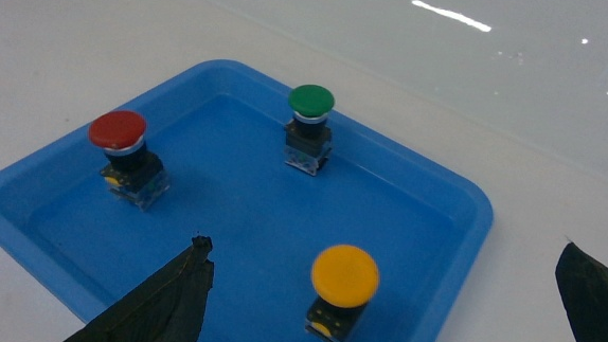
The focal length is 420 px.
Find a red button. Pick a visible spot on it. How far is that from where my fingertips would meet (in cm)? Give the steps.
Where the fingertips would meet: pixel (382, 260), depth: about 10.1 cm
Red button: pixel (119, 129), depth: about 30.1 cm
Forward = object depth - fingertip depth = 30.1 - 10.1 = 20.0 cm
Right of the fingertips: about -17.2 cm
Down from the fingertips: about -4.9 cm
Straight-line distance = sqrt(forward^2 + right^2 + down^2) = sqrt(20.0^2 + (-17.2)^2 + (-4.9)^2) = 26.8 cm
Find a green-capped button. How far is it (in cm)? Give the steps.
Location: (311, 101)
Edges: (288, 101), (334, 101)
Size in pixels = 334 - 288 = 46 px
Physical size: about 3.7 cm
Depth = focal length * physical size / size in pixels = 420 * 3.7 / 46 = 33.8 cm
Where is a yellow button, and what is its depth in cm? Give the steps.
Location: (344, 274)
Edges: (311, 276), (378, 276)
Size in pixels = 378 - 311 = 67 px
Physical size: about 3.8 cm
Depth = focal length * physical size / size in pixels = 420 * 3.8 / 67 = 23.8 cm
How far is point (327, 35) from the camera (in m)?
0.553
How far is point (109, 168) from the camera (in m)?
0.320
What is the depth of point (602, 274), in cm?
8.6
